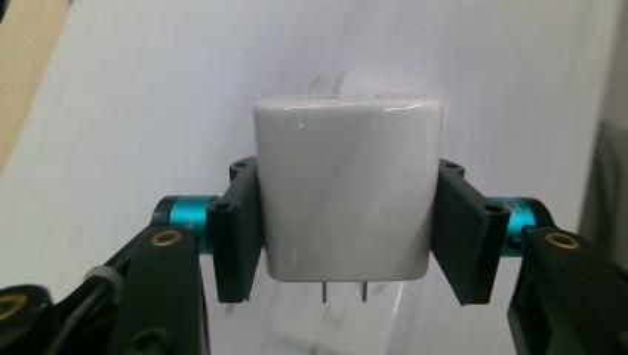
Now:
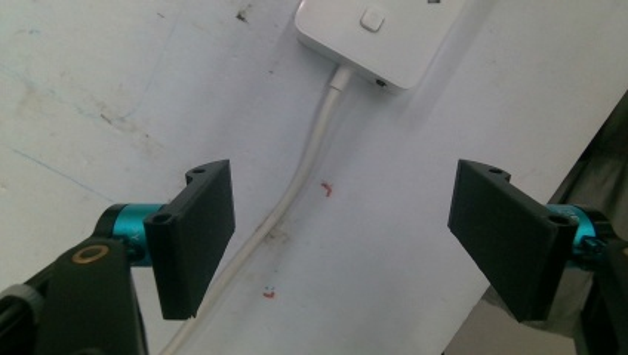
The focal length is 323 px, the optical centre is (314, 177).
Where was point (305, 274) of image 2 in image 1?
out of view
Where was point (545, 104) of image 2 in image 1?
[503, 317]
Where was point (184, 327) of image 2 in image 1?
out of view
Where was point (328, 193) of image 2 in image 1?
out of view
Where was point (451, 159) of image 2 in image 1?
out of view
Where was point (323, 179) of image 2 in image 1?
out of view
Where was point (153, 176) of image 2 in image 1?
out of view
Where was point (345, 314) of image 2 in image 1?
out of view
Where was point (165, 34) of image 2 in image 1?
hidden
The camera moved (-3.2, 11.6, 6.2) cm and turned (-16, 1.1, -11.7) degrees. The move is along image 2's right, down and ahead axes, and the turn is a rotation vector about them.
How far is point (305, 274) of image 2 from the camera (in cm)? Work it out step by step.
Match in image 1: out of view, so can't triangulate
Depth by eye: about 24.8 cm
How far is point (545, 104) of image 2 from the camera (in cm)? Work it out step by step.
Match in image 1: (503, 317)
Lens distortion: small
Without the rotation = (503, 317) rotated by (16, -1.1, 11.7) degrees = (458, 249)
Disparity in y = 249 - 104 = 145 px
Pixels from centre = 249 - 177 = 72 px
Depth = (focal length * move down - pixels from centre * move ahead) / disparity = (323 * 11.6 - 72 * 6.2) / 145 = (3746.8 - 446.4) / 145 = 3300.4 / 145 = 22.8 cm
